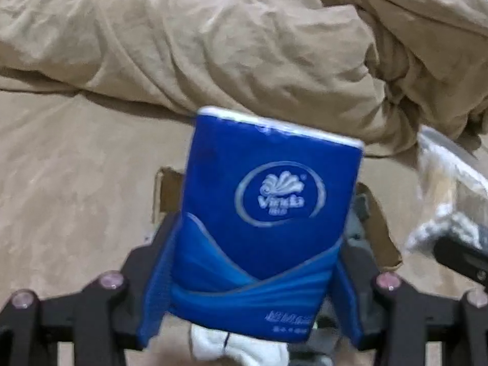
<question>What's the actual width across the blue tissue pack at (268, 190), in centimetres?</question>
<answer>5.2 cm</answer>
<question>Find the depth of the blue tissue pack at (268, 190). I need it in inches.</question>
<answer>3.7 in</answer>
